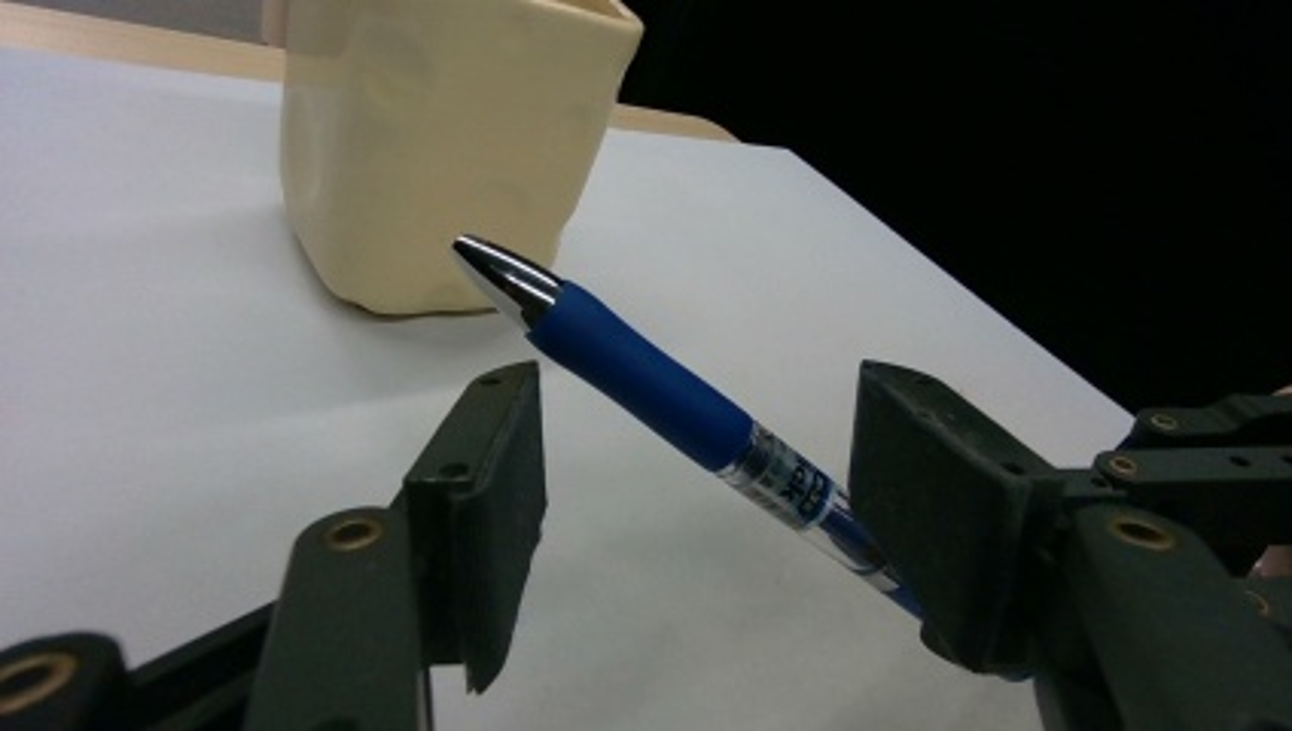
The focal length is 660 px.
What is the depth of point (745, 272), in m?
0.372
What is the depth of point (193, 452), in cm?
16.4
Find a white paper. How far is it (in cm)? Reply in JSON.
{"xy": [227, 406], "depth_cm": 17.8}
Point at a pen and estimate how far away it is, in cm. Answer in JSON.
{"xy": [577, 330], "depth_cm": 10.2}
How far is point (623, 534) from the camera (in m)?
0.199
